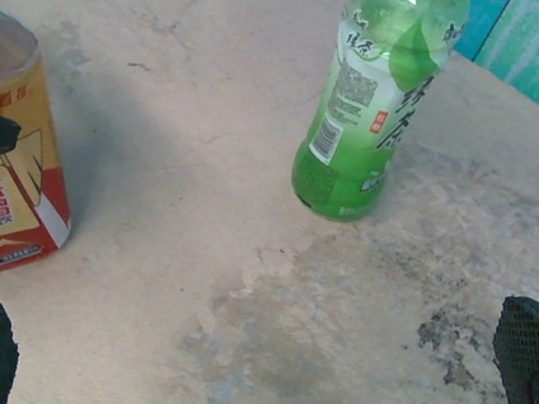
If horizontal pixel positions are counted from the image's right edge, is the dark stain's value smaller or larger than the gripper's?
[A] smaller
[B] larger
A
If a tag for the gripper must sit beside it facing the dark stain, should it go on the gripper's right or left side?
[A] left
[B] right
B
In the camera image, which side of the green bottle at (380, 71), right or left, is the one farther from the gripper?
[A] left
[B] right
B
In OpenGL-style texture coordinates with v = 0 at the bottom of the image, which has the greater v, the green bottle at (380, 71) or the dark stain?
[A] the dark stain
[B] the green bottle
B
